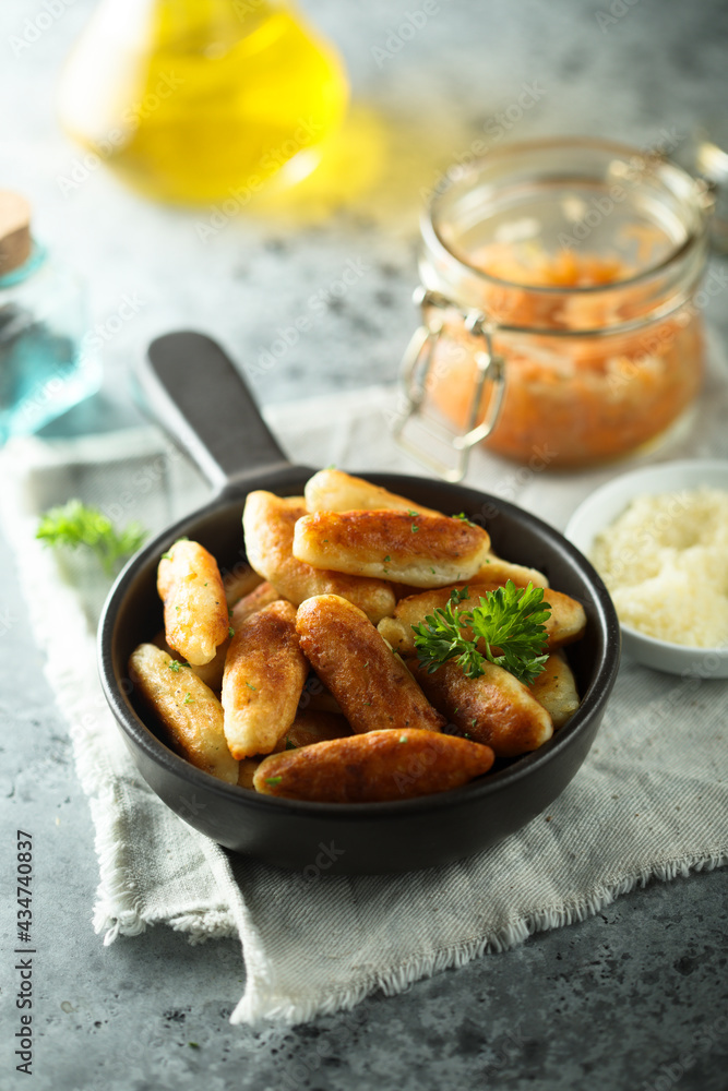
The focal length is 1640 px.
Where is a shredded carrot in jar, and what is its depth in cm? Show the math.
Position in the image: (572, 369)
Edge pixels: (439, 345), (701, 373)
Size in the image = sqrt((701 - 439)^2 + (373 - 345)^2) = 263 px
Physical size ≈ 10.1 cm
Distance = focal length * physical size / size in the image = 1640 * 10.1 / 263 = 63.0 cm
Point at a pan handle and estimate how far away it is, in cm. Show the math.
Position in the image: (207, 408)
Edge pixels: (156, 338), (258, 474)
Size in the image = sqrt((258 - 156)^2 + (474 - 338)^2) = 170 px
Physical size ≈ 6.1 cm
Distance = focal length * physical size / size in the image = 1640 * 6.1 / 170 = 58.8 cm
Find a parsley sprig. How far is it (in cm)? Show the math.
Position in the image: (491, 633)
Edge pixels: (415, 642), (544, 626)
Size in the image = sqrt((544 - 415)^2 + (642 - 626)^2) = 130 px
Physical size ≈ 3.8 cm
Distance = focal length * physical size / size in the image = 1640 * 3.8 / 130 = 47.9 cm
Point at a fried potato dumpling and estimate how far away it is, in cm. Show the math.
Position in the image: (374, 767)
Edge pixels: (254, 778), (492, 756)
Size in the image = sqrt((492 - 254)^2 + (778 - 756)^2) = 239 px
Physical size ≈ 6.6 cm
Distance = focal length * physical size / size in the image = 1640 * 6.6 / 239 = 45.3 cm
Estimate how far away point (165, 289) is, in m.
0.771
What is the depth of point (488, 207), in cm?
70.1
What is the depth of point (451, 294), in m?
0.639
